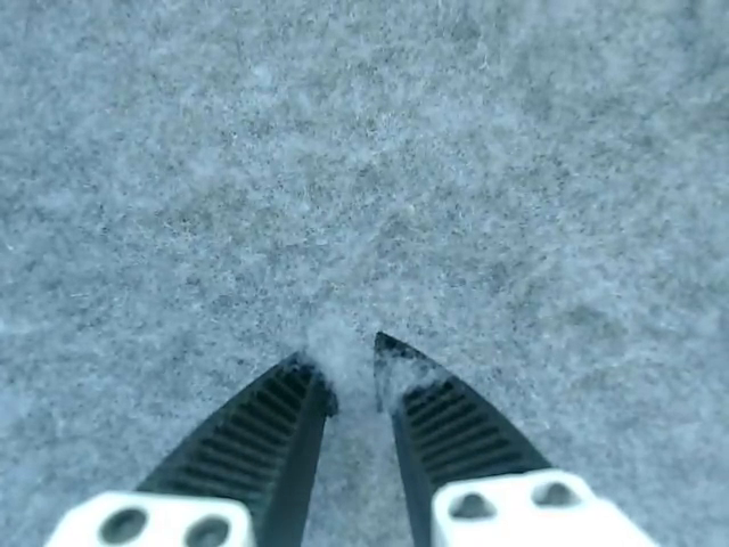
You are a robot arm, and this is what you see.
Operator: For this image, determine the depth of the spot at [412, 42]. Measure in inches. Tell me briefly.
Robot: 5.5 inches, roughly.
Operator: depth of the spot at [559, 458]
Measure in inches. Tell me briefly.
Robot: Somewhere near 5.1 inches.
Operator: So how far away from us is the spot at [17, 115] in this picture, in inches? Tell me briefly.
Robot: 5.8 inches.
